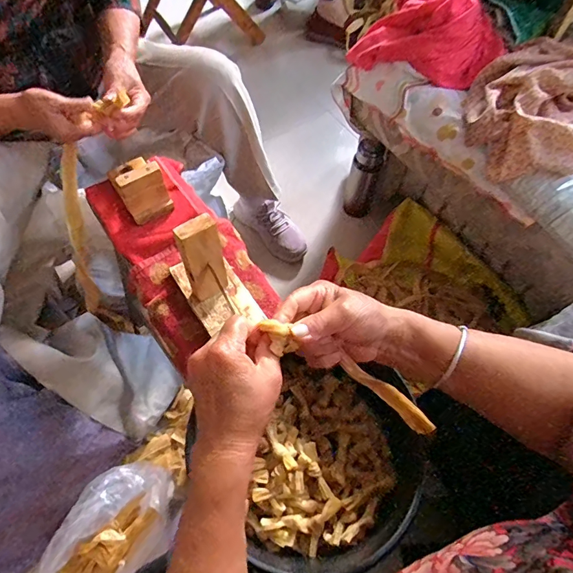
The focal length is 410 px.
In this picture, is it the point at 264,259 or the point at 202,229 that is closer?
the point at 202,229

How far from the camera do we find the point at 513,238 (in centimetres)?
74.6

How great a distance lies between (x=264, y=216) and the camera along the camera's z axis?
3.378 feet

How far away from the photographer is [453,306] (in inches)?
37.23

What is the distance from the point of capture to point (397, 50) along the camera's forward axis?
778mm

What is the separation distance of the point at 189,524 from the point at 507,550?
0.759 ft

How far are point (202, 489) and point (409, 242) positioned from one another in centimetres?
85.6

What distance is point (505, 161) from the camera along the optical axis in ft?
2.236

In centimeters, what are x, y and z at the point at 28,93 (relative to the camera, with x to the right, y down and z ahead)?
(-36.0, -26.9, 56.4)

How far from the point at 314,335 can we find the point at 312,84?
1310 mm

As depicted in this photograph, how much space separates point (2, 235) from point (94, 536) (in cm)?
55.4

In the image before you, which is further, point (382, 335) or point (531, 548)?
point (382, 335)

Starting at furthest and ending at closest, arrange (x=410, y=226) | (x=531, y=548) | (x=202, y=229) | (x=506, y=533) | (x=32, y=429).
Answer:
(x=410, y=226) → (x=32, y=429) → (x=202, y=229) → (x=506, y=533) → (x=531, y=548)

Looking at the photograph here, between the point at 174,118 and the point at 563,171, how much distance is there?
67.7cm

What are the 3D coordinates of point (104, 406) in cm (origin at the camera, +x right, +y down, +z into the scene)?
(-34.0, 22.4, 75.5)

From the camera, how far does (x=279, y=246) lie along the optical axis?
105.1cm

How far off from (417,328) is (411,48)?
61.0cm

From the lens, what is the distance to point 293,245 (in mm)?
1062

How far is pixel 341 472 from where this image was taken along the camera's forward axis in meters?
0.587

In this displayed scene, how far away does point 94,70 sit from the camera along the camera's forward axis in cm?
73.0

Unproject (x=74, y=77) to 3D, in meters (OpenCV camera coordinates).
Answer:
(-0.371, -0.364, 0.710)

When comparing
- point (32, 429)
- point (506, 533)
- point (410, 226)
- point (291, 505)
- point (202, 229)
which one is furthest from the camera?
point (410, 226)

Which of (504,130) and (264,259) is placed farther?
(264,259)
